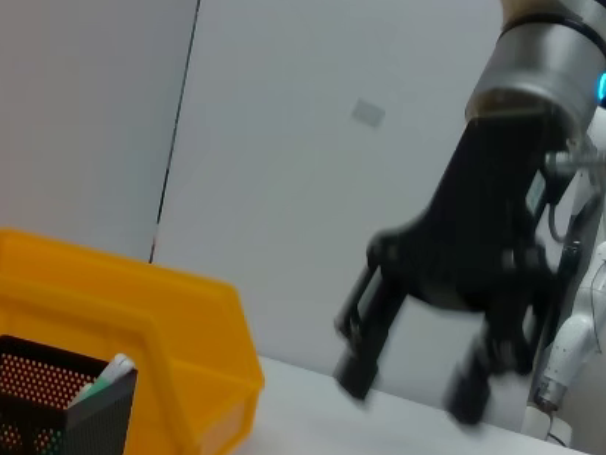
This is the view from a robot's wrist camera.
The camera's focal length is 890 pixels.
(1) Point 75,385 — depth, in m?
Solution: Its depth is about 0.415 m.
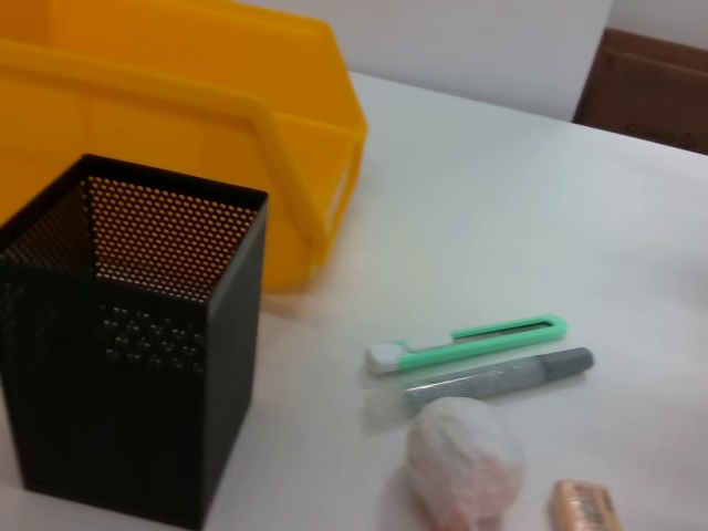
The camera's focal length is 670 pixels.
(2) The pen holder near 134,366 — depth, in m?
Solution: Its depth is about 0.209 m.
